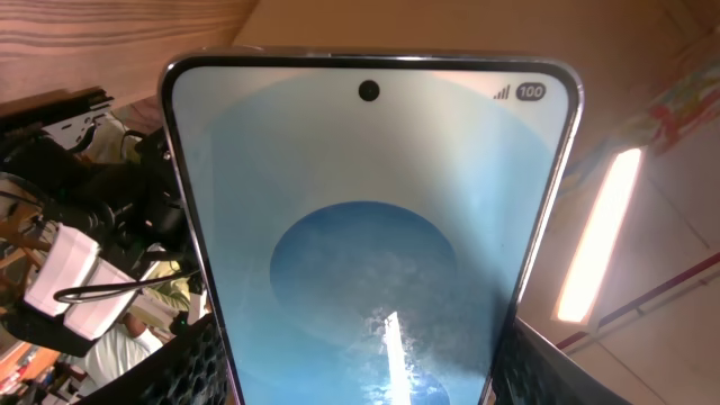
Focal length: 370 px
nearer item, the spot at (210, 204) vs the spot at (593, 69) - The spot at (210, 204).
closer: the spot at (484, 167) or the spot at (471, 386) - The spot at (484, 167).
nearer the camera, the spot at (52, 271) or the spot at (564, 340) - The spot at (52, 271).
